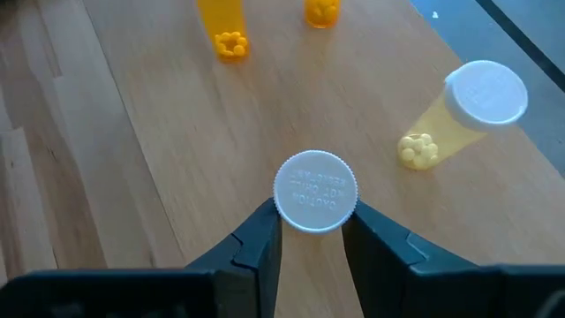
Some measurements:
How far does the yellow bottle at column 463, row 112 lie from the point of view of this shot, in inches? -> 3.8 inches or so.
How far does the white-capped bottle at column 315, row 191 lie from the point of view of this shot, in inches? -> 3.6 inches or so.
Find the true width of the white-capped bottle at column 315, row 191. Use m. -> Something like 0.027 metres.
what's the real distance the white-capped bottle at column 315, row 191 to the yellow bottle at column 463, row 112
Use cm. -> roughly 5.8 centimetres
